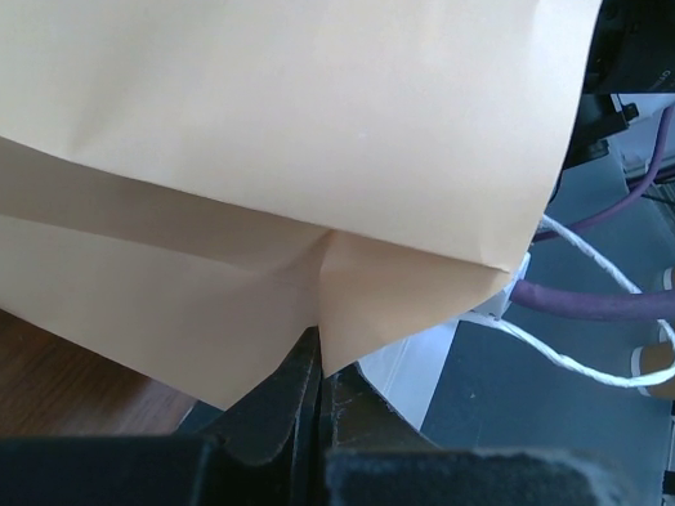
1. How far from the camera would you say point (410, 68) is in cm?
9.3 cm.
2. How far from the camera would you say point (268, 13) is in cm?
9.9 cm.
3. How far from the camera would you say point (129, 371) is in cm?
28.0 cm.
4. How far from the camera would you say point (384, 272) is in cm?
10.5 cm.
